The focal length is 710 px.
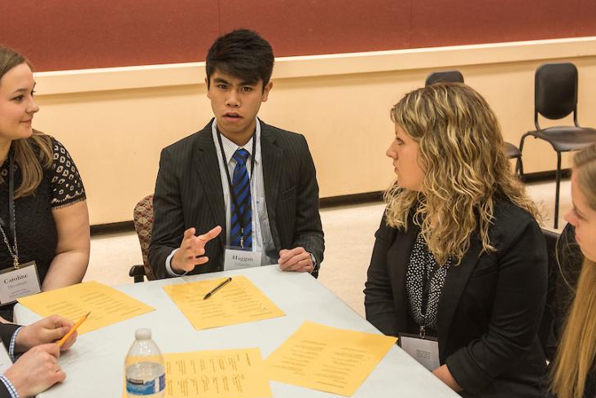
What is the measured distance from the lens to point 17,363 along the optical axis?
169 cm

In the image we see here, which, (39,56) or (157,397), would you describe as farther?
(39,56)

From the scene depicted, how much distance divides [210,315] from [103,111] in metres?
3.40

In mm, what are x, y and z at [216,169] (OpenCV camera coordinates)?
(-329, -117, 2818)

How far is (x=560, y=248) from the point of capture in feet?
7.17

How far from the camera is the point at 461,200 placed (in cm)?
212

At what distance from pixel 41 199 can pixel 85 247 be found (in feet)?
0.92

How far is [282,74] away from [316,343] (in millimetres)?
3863

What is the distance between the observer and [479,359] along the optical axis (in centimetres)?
208

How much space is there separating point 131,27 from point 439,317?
12.4ft

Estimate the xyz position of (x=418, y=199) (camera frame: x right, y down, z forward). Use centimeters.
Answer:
(39, 0, 236)

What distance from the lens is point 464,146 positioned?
7.07 feet

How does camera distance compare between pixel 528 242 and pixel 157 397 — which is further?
pixel 528 242

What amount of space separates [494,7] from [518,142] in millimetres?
1195

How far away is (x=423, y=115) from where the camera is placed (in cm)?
219

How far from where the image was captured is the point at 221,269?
2778 mm

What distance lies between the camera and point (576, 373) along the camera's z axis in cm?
178

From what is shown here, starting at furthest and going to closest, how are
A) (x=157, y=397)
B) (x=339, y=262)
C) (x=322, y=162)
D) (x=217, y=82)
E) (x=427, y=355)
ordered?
(x=322, y=162) > (x=339, y=262) > (x=217, y=82) > (x=427, y=355) > (x=157, y=397)

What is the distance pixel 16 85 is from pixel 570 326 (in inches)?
81.8

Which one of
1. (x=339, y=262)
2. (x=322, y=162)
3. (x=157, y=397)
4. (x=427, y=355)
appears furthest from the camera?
(x=322, y=162)

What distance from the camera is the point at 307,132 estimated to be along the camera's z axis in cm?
577

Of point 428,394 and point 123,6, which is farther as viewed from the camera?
point 123,6

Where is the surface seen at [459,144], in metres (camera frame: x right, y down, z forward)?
(0.48, -0.16, 2.16)
